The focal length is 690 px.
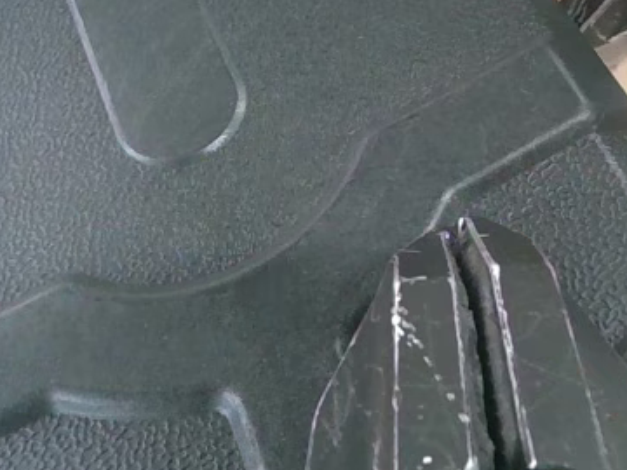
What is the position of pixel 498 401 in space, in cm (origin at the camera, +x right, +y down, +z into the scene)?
(1.7, 1.5, 6.1)

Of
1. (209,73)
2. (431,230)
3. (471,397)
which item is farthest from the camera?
(209,73)

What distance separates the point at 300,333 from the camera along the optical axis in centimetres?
9.8

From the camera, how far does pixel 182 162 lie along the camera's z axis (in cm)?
11.9

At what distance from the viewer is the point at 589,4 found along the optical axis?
5.56 inches

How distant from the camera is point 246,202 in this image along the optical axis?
113 millimetres

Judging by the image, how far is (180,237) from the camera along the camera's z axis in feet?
0.371

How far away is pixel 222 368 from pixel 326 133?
0.136 feet

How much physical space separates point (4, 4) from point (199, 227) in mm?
71

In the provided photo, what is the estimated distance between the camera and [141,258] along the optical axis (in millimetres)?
114

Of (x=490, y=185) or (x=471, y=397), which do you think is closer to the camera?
(x=471, y=397)

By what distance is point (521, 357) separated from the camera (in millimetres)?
62

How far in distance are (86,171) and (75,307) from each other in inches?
1.07

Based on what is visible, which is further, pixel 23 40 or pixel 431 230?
pixel 23 40

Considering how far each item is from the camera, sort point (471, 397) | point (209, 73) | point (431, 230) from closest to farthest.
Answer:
point (471, 397), point (431, 230), point (209, 73)

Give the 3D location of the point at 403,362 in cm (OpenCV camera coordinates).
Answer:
(0.8, 1.2, 6.3)

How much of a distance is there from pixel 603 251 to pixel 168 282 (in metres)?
0.065

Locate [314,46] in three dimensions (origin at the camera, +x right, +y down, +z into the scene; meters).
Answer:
(0.000, -0.033, 0.122)

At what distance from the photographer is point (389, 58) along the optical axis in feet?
0.383

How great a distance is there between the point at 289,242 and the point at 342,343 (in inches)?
0.76

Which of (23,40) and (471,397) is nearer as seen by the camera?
(471,397)

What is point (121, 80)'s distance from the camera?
130 millimetres

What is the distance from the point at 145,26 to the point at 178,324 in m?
0.062
